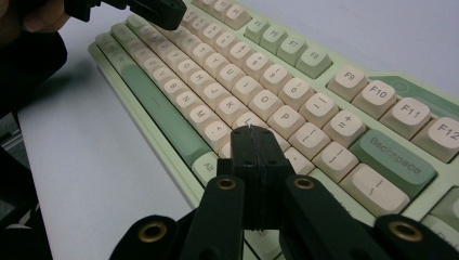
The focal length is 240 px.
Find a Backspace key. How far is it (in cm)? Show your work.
Position in the image: (392, 161)
Edges: (382, 175), (403, 147)
Span in pixels = √((403 − 382)² + (175 − 147)²) = 35 px
Physical span ≈ 1.8 cm
Depth = focal length × physical span / span in pixels = 240 × 1.8 / 35 = 12.3 cm
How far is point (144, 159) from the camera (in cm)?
18.5
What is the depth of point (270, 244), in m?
0.111
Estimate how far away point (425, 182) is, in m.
0.111
